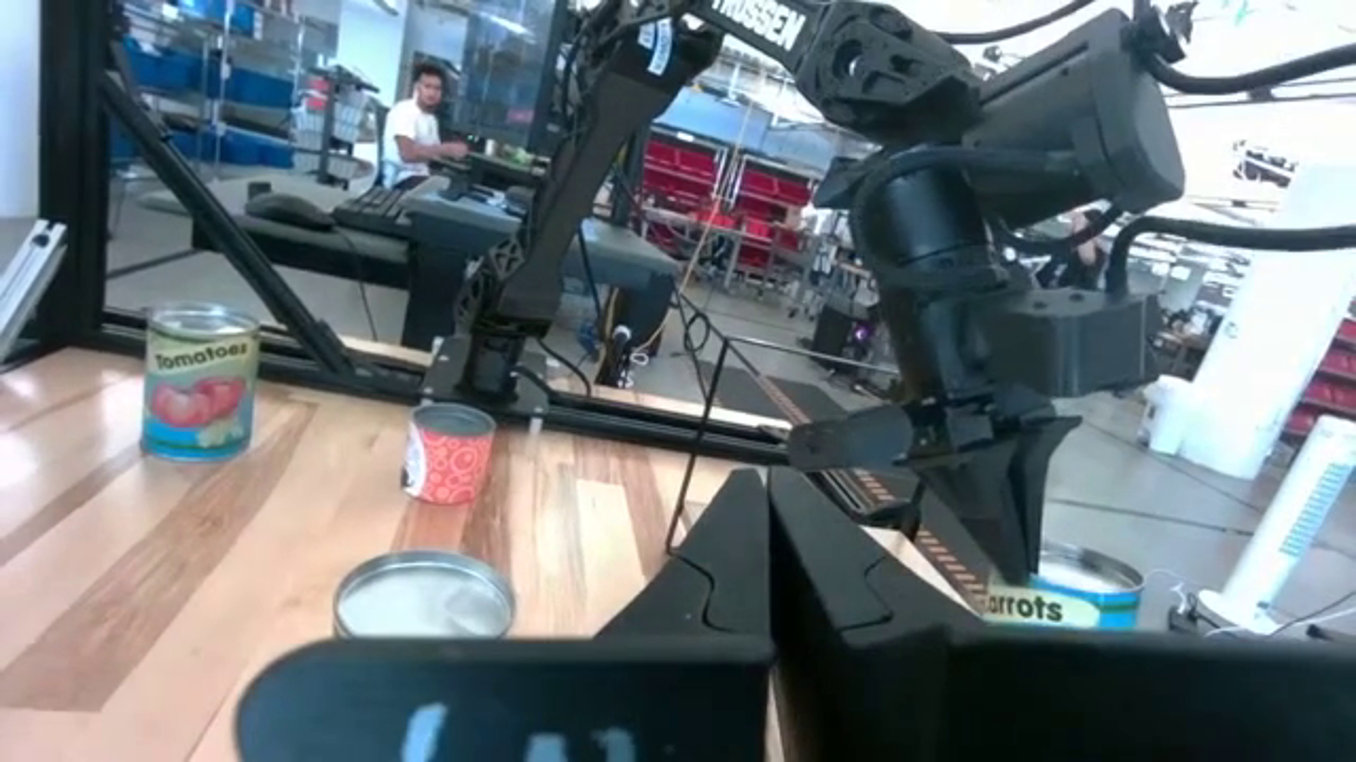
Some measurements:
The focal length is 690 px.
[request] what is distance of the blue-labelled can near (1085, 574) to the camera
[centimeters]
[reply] 33.8 cm.
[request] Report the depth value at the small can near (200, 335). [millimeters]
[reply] 468 mm.
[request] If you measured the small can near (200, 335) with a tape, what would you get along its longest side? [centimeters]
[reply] 11.4 cm.
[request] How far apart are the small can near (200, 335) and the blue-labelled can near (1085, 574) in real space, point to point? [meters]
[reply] 0.563 m.
